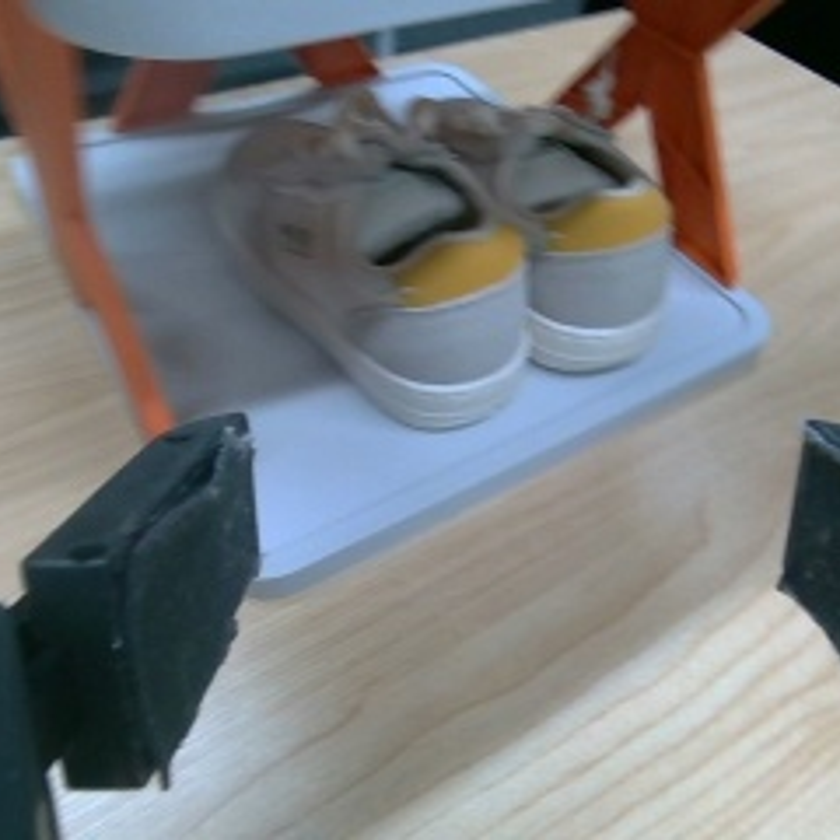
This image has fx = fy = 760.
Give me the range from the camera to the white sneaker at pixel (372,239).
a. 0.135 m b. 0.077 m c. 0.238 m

c.

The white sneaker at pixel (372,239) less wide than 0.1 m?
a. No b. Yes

b.

